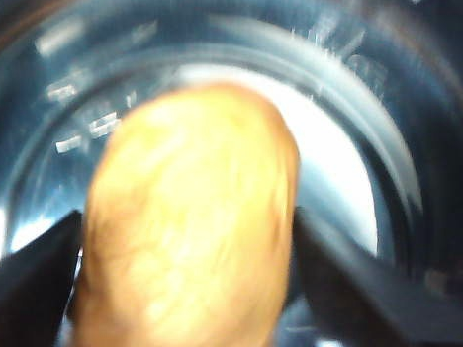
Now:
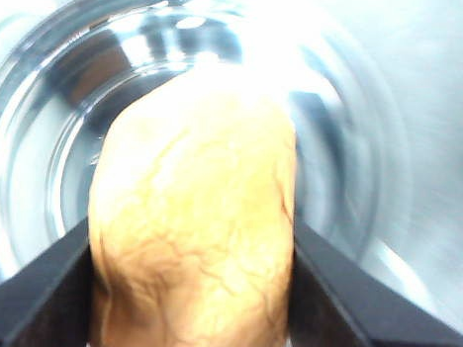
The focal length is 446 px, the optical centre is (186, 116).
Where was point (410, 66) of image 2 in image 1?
out of view
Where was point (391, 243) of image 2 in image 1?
out of view
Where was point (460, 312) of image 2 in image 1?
out of view
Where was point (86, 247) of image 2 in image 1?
on the gripper
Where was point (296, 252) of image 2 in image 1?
on the gripper
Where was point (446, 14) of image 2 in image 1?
out of view
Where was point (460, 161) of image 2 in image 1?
out of view
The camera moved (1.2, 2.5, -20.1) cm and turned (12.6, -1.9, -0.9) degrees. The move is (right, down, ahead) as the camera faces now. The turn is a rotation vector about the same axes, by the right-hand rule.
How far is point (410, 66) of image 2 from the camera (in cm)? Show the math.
Match in image 1: out of view, so can't triangulate
Depth by eye ≈ 38.9 cm
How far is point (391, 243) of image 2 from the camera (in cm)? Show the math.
Match in image 1: out of view, so can't triangulate
Depth by eye ≈ 34.9 cm
